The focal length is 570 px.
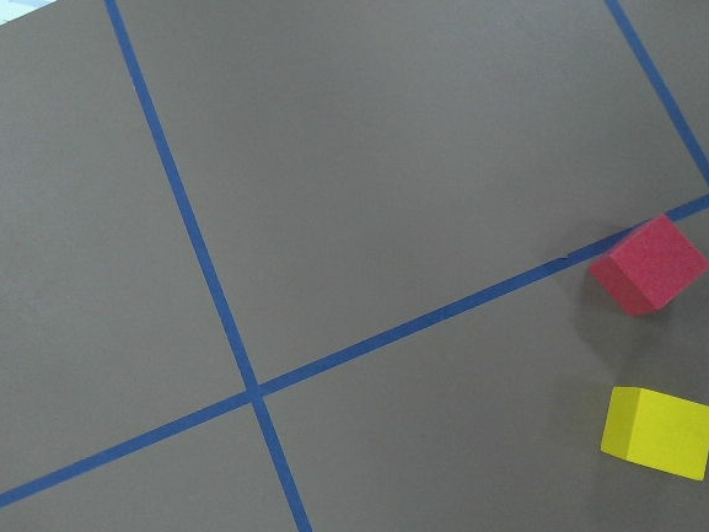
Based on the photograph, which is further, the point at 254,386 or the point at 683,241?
the point at 254,386

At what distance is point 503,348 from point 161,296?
27.9 cm

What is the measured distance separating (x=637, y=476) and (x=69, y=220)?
0.50 metres

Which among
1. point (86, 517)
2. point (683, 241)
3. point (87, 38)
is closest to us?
point (683, 241)

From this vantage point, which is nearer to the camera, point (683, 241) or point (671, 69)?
point (683, 241)

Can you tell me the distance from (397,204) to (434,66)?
0.12 m

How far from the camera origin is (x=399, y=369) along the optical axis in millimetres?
449

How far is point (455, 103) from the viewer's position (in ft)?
1.58

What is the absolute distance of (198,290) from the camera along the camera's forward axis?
1.536 feet

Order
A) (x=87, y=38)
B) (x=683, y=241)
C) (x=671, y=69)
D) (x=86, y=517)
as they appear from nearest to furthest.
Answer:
(x=683, y=241) < (x=86, y=517) < (x=671, y=69) < (x=87, y=38)

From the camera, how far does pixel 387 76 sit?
49.0 centimetres

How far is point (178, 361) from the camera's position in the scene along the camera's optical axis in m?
0.46

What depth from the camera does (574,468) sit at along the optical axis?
0.43m

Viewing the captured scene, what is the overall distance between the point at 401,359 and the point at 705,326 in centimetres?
23.5

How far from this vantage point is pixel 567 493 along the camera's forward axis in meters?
0.43

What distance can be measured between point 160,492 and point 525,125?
0.42 meters

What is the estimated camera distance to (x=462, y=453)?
435 millimetres

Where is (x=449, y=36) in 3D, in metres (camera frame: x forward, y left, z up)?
(0.493, -0.081, 0.198)

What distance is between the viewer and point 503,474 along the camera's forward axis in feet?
1.42

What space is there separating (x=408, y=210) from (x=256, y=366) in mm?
177

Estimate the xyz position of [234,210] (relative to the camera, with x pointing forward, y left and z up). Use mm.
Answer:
(478, 101, 46)

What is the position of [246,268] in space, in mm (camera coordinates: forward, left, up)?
(469, 89, -2)

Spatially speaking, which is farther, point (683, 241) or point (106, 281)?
point (106, 281)
